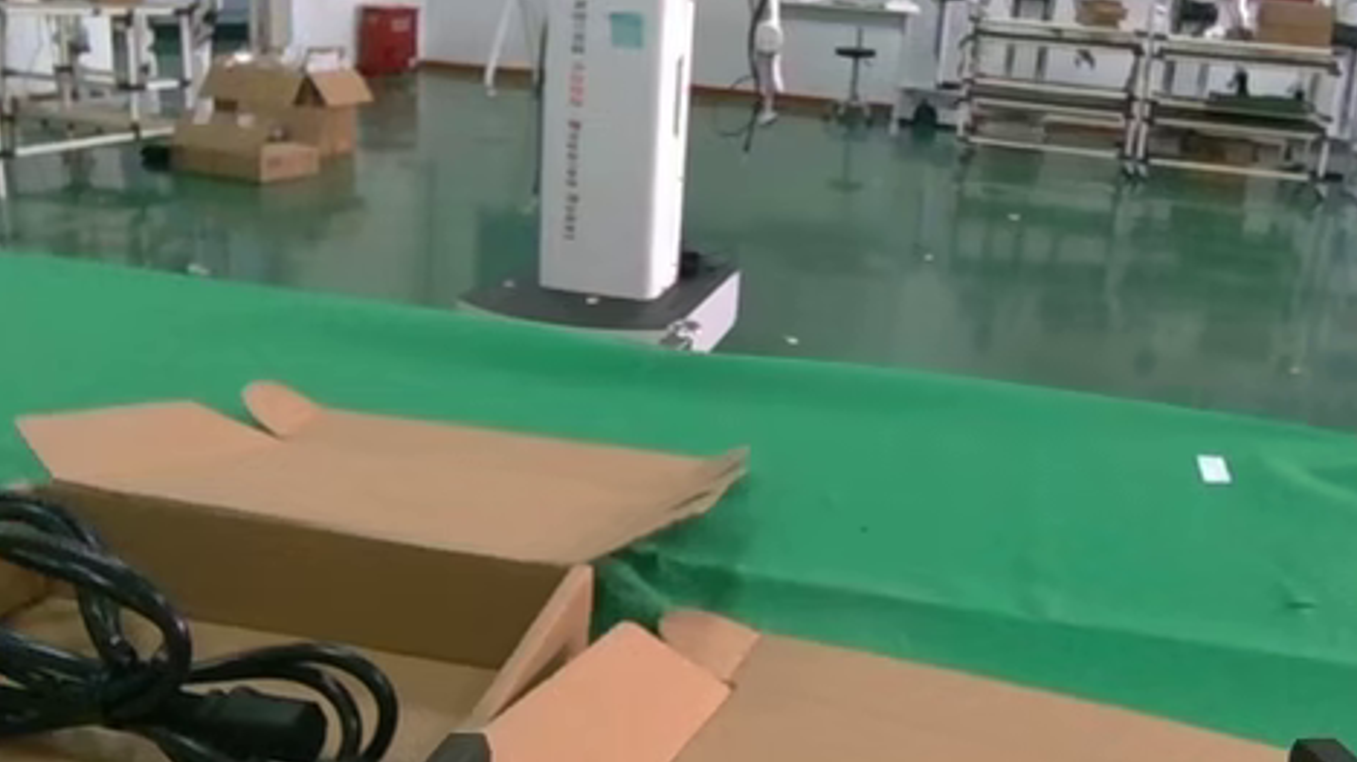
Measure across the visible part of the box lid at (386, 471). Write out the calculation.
Physical size ≈ 32.4 cm
Endpoints: (25, 417), (688, 516)
Size in the image = √((688 − 25)² + (516 − 417)²) = 670 px
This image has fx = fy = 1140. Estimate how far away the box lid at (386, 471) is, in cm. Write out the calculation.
Distance from the camera = focal length × physical size / size in the image = 1140 × 32.4 / 670 = 55.1 cm
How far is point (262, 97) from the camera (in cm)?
492.2
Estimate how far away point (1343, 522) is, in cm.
63.7
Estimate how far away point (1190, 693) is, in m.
0.478
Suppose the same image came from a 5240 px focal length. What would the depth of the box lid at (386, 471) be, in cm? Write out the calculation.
Distance from the camera = focal length × physical size / size in the image = 5240 × 32.4 / 670 = 253.4 cm
